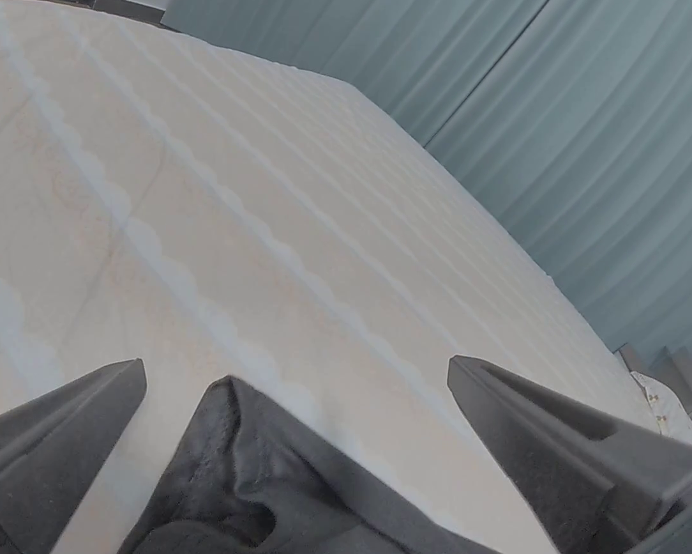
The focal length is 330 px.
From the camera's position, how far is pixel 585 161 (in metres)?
1.066

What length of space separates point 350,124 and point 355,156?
165 millimetres

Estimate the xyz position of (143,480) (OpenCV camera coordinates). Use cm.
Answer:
(-6.4, 7.3, 9.3)

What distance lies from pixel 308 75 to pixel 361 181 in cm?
45.7

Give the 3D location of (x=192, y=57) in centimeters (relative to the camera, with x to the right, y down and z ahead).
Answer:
(-18.9, -26.9, 32.4)

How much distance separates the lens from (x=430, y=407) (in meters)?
0.218

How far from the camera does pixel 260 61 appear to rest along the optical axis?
51.6 centimetres

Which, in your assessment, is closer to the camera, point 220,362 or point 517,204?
point 220,362

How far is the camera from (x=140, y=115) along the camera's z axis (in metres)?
0.195

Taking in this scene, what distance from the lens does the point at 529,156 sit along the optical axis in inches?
44.53

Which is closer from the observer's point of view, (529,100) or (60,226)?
(60,226)

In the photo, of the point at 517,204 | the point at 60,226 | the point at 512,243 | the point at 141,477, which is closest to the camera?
the point at 141,477

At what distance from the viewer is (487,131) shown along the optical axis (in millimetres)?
1143

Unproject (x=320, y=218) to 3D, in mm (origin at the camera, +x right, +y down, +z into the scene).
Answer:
(-21, -49, 276)

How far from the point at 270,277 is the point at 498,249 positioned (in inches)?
25.33

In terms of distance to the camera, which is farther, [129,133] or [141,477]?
[129,133]

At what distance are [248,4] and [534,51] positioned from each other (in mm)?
1298

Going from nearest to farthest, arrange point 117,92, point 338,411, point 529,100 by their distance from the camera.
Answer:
point 338,411 → point 117,92 → point 529,100

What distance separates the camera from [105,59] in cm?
20.0

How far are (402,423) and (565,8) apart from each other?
4.713 ft

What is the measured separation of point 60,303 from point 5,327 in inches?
0.95

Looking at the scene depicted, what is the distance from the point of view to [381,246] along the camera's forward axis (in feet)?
1.046

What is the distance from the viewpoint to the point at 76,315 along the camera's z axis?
105mm
